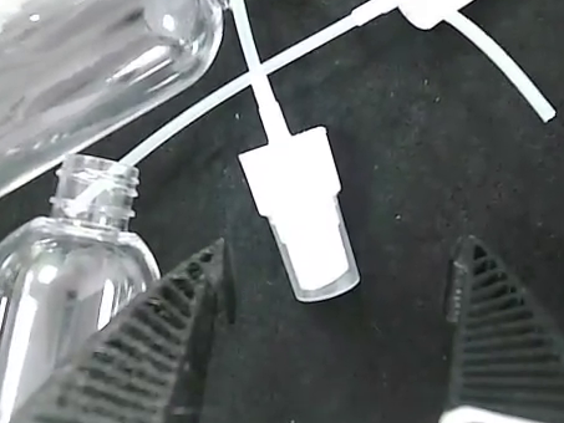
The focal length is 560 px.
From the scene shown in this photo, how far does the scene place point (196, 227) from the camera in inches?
6.41

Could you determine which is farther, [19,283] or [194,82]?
[194,82]

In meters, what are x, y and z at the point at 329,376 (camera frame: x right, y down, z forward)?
(0.013, 0.046, 0.159)

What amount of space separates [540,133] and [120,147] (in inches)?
4.83

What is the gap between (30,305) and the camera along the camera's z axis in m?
0.126

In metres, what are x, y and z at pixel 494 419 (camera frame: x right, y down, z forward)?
(0.029, 0.029, 0.079)

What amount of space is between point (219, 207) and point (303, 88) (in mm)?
43

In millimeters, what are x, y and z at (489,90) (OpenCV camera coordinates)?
(61, -36, 164)

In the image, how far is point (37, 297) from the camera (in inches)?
4.97

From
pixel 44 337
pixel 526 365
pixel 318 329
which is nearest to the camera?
pixel 526 365

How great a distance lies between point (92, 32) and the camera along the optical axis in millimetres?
140

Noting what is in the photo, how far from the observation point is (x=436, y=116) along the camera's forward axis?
164mm

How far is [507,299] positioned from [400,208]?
5.6 centimetres

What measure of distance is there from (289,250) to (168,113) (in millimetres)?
55

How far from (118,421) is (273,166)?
75mm

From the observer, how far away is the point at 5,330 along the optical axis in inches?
4.96

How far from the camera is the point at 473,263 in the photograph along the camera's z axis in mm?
121

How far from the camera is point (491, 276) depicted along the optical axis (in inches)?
4.59

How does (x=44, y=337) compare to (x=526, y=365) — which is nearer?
(x=526, y=365)

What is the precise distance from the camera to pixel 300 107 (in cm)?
16.5

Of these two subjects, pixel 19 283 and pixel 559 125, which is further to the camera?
pixel 559 125

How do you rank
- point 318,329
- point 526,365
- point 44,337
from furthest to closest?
1. point 318,329
2. point 44,337
3. point 526,365

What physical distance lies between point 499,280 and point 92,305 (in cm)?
9.0
